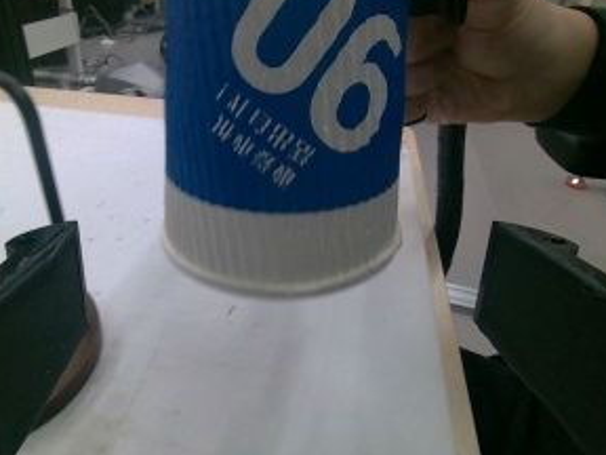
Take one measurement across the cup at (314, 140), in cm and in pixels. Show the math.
Actual size ~ 6.0 cm
Opposite edges: (165, 139), (399, 141)
Size in the image = sqrt((399 - 165)**2 + (141 - 139)**2) = 234 px
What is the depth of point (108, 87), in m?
1.891
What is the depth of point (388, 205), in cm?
12.3
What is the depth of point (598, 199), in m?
1.729
